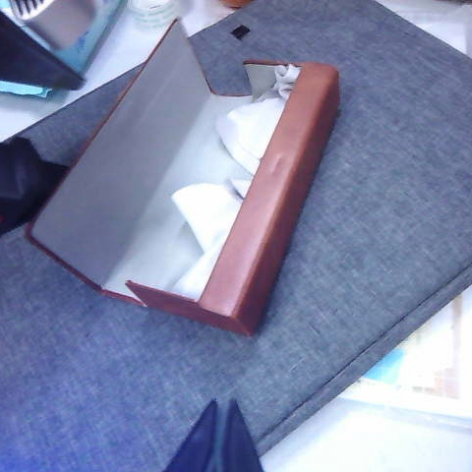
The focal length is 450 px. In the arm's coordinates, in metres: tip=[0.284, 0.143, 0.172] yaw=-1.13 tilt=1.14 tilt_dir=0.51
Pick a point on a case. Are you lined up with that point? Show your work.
Case: pixel (111, 223)
Going straight down, the gripper lands: below the picture
Error right in the picture ≈ -0.093 m
Error up in the picture ≈ 0.120 m
Picture right, in the arm's axes = (cos(yaw), sin(yaw)) = (cos(-1.13), sin(-1.13)) = (0.427, -0.904)
Picture up, in the arm's axes = (-sin(yaw), cos(yaw)) = (0.904, 0.427)
Move = error right * picture right + error up * picture up = -0.093 * (0.427, -0.904) + 0.120 * (0.904, 0.427) = (0.069, 0.135) m
Goal = tip + move = (0.284, 0.143) + (0.069, 0.135) = (0.353, 0.278) m
Distance to move = sqrt(0.069^2 + 0.135^2) = 0.152 m
Lined up (within 0.02 m)? 0.152 >= 0.02, so no
